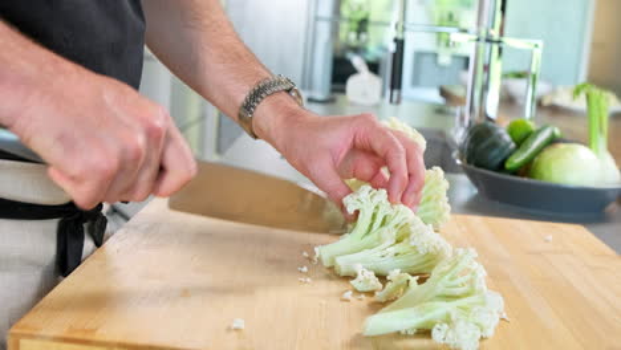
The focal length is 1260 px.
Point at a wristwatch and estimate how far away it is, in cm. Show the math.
Position in the image: (263, 94)
Opposite edges: (238, 119), (289, 80)
Apparent span = √((289 − 238)² + (119 − 80)²) = 64 px
Actual span ≈ 7.1 cm
Depth = focal length × actual span / apparent span = 1260 × 7.1 / 64 = 139.8 cm
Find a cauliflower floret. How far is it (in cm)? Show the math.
Position in the image: (396, 285)
Opposite edges: (377, 300), (409, 275)
Apparent span = √((409 − 377)² + (300 − 275)²) = 41 px
Actual span ≈ 3.8 cm
Depth = focal length × actual span / apparent span = 1260 × 3.8 / 41 = 116.8 cm
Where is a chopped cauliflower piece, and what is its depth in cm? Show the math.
Position in the image: (434, 199)
Opposite edges: (434, 228), (435, 167)
Apparent span = √((435 − 434)² + (228 − 167)²) = 61 px
Actual span ≈ 6.8 cm
Depth = focal length × actual span / apparent span = 1260 × 6.8 / 61 = 140.5 cm
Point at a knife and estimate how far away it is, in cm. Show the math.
Position in the image: (256, 200)
Opposite edges: (173, 195), (344, 219)
Apparent span = √((344 − 173)² + (219 − 195)²) = 173 px
Actual span ≈ 20.4 cm
Depth = focal length × actual span / apparent span = 1260 × 20.4 / 173 = 148.6 cm
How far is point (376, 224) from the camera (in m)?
1.282
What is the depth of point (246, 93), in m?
1.383
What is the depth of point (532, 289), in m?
1.259
